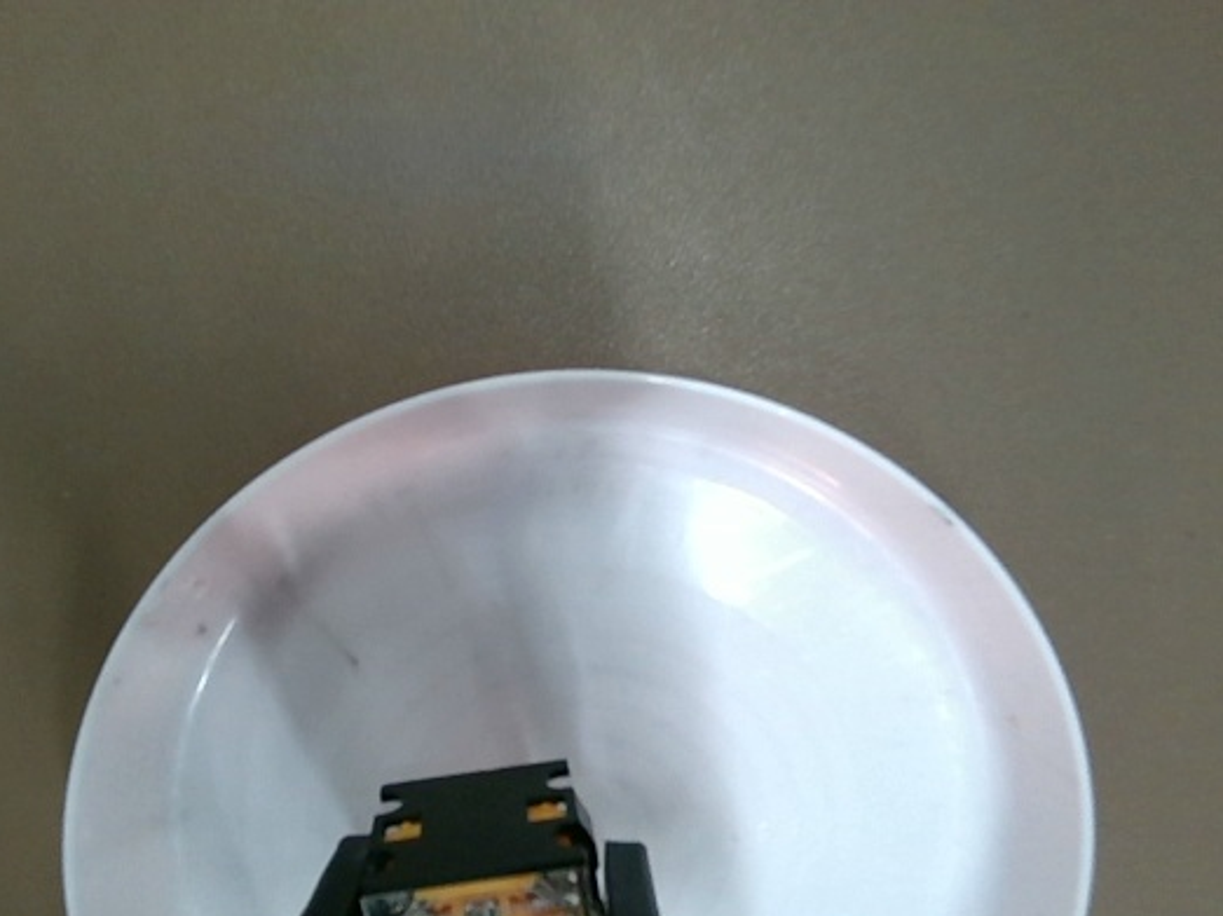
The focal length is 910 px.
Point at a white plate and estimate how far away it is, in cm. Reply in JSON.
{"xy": [664, 584], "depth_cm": 16.6}
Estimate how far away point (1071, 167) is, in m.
0.16
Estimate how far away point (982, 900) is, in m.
0.17
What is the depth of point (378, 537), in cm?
16.3
